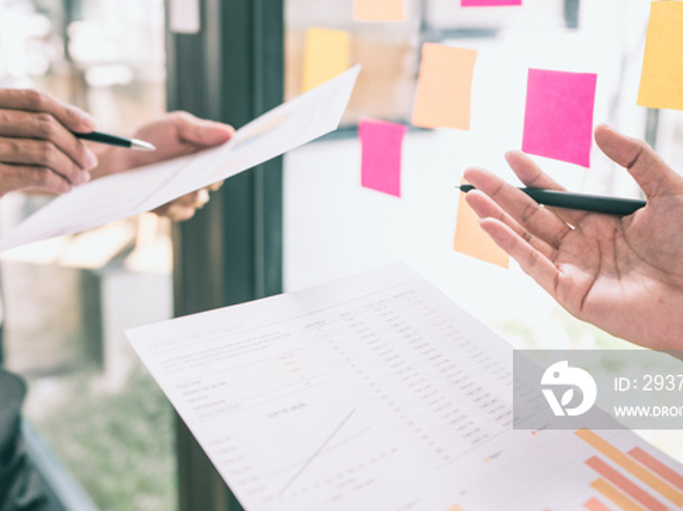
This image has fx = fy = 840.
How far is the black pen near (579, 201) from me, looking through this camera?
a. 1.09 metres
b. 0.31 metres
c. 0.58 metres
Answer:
c.
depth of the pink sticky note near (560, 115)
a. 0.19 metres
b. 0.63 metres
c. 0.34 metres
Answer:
b.
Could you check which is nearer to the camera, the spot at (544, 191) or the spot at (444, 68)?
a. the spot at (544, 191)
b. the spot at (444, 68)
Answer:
a.
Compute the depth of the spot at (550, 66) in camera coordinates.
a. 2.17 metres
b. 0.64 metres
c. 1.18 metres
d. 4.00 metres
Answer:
b.
